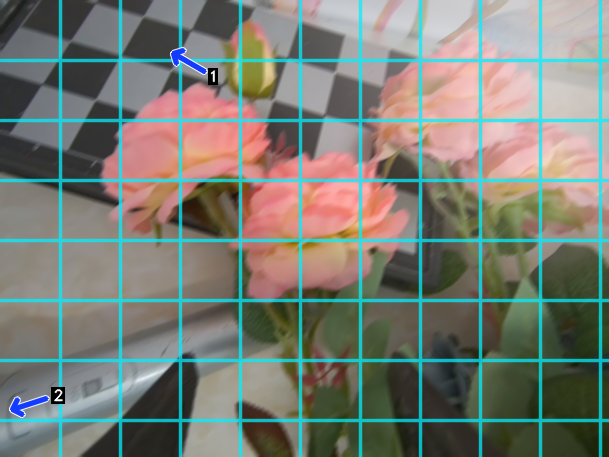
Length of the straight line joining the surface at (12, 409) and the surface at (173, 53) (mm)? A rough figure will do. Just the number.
202
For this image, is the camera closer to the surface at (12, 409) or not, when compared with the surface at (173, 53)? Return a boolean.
true
